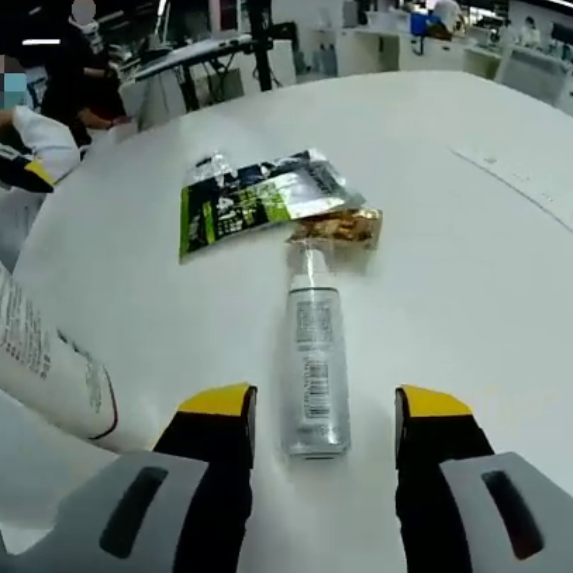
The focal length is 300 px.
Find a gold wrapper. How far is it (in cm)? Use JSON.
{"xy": [352, 228], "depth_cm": 21.7}
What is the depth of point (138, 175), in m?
0.35
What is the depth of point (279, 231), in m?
0.23
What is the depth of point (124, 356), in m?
0.16
